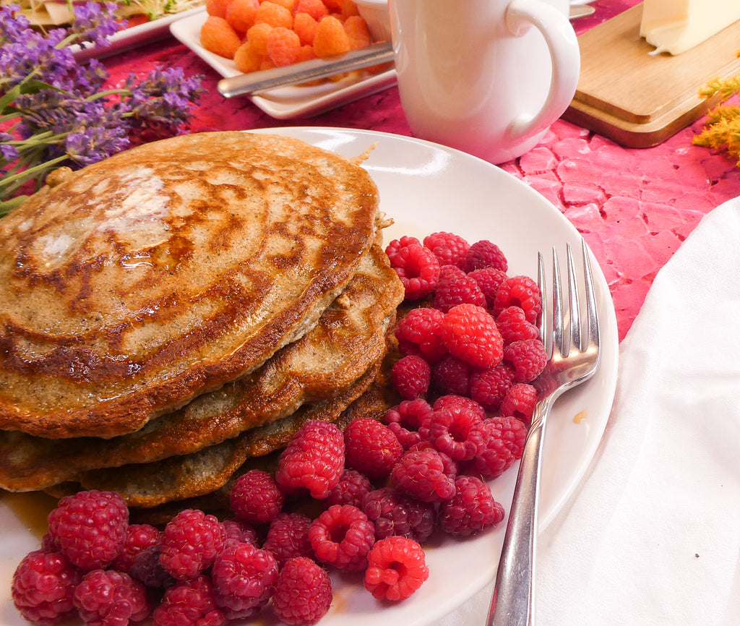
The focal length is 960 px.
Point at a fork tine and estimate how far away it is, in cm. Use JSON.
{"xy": [590, 302], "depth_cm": 30.3}
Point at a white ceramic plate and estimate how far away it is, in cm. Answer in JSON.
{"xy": [285, 94], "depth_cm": 44.7}
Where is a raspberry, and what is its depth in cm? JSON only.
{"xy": [89, 528], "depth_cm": 24.6}
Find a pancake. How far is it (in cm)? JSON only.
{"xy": [212, 457], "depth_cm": 28.1}
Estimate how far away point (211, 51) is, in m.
0.48
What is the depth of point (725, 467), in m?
0.29
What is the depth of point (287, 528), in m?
0.26
